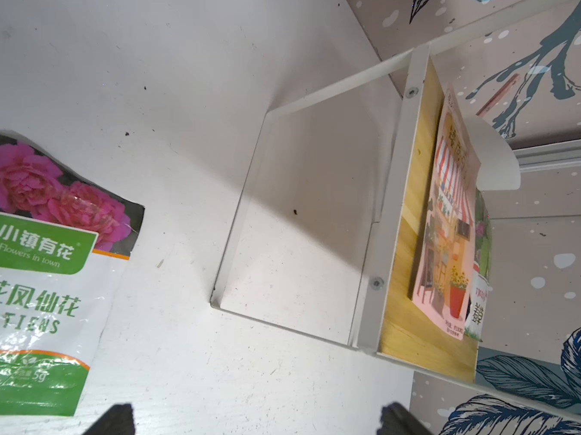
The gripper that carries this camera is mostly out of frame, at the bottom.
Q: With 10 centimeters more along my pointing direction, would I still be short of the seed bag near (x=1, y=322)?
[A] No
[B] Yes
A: A
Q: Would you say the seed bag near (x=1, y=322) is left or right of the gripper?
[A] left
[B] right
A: A
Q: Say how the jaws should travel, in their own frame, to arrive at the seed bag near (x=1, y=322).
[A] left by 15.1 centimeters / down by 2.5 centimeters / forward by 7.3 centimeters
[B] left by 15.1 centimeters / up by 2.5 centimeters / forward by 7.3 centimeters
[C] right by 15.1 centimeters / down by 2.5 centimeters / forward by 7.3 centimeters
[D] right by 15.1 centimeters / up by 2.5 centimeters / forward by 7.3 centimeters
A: A
